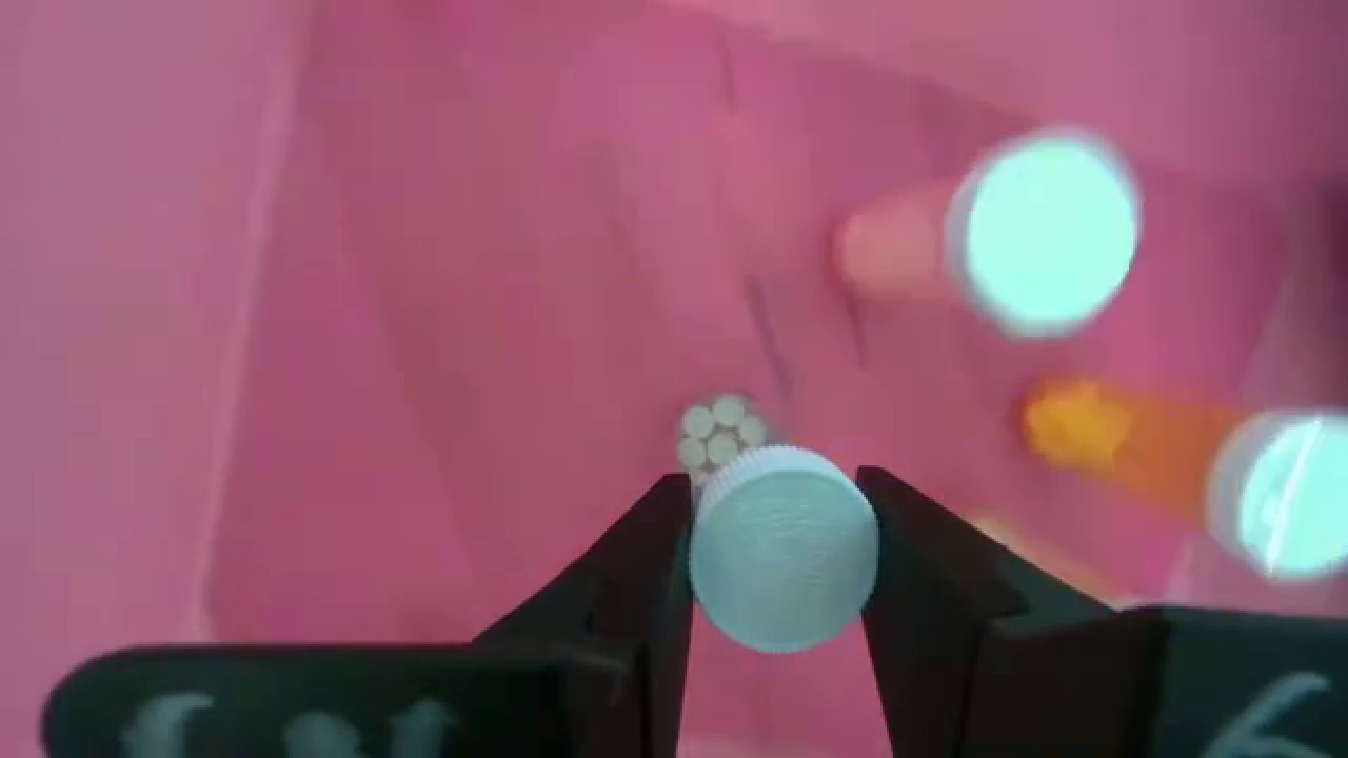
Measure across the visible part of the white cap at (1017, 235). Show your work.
Physical size ≈ 2.8 cm
Opposite edges: (944, 235), (1138, 235)
Apparent size = 1138 − 944 = 194 px
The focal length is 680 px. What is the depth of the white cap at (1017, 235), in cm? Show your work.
Distance from the camera = focal length × physical size / apparent size = 680 × 2.8 / 194 = 9.8 cm
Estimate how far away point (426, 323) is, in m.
0.147
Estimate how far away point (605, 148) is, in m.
0.147
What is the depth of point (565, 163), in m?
0.146
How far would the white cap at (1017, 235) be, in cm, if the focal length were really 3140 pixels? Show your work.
Distance from the camera = focal length × physical size / apparent size = 3140 × 2.8 / 194 = 45.3 cm
